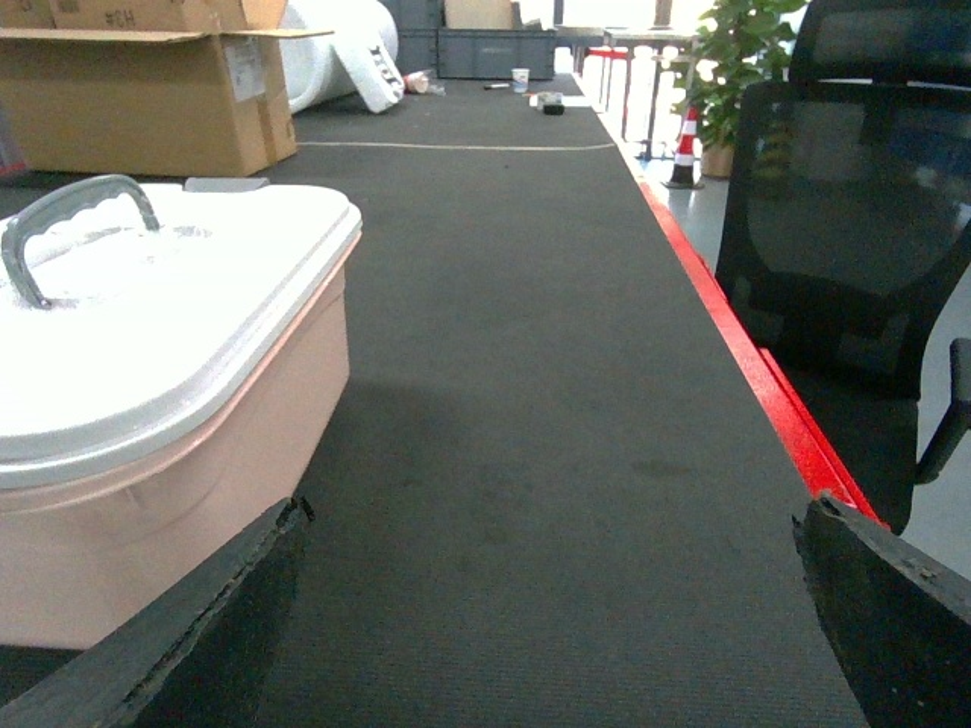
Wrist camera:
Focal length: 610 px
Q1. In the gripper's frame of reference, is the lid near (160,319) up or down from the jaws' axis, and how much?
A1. 2.0 in down

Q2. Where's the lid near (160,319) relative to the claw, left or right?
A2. left

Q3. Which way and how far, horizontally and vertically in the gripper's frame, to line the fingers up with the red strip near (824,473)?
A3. 8.7 in to the right; 8.0 in down

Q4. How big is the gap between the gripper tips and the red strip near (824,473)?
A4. 15.8 in

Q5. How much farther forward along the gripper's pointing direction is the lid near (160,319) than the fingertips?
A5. 7.2 in

